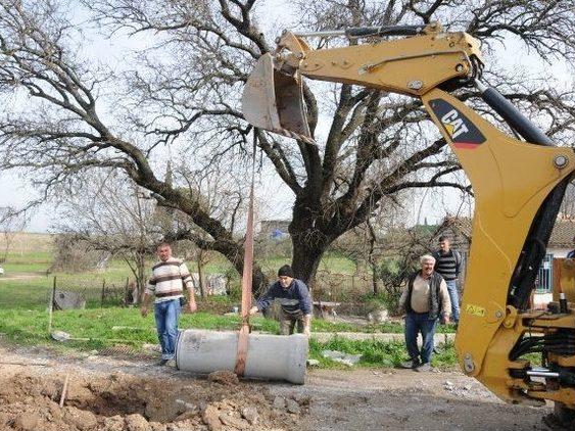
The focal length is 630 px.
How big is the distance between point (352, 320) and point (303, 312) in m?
13.7

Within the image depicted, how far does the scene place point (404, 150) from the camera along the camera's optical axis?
15738mm

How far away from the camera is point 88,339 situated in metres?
10.2

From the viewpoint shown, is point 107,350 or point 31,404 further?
point 107,350

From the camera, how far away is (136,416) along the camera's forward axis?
19.1 ft

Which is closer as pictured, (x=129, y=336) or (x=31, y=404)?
(x=31, y=404)

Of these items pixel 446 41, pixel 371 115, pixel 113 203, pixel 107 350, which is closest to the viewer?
pixel 446 41

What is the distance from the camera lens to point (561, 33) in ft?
50.2

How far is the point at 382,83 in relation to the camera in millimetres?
6078

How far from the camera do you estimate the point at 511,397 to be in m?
5.11

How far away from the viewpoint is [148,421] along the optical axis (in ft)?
21.1

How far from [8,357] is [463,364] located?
21.1ft

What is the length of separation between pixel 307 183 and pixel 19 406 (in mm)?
12085

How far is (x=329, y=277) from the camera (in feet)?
85.6

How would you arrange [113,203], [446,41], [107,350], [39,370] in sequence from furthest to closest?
[113,203] > [107,350] > [39,370] > [446,41]

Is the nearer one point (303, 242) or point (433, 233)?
point (303, 242)

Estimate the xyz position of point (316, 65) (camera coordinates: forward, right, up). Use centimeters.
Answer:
(652, 29, 154)

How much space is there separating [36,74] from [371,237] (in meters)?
10.3

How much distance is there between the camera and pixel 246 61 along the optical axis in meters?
17.3

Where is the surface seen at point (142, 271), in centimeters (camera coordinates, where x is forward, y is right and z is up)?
(2798, -645, -248)

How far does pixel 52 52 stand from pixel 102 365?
33.9 ft

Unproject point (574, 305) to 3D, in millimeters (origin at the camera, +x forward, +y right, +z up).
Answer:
(5638, 2541, -800)

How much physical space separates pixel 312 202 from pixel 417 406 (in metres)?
10.8
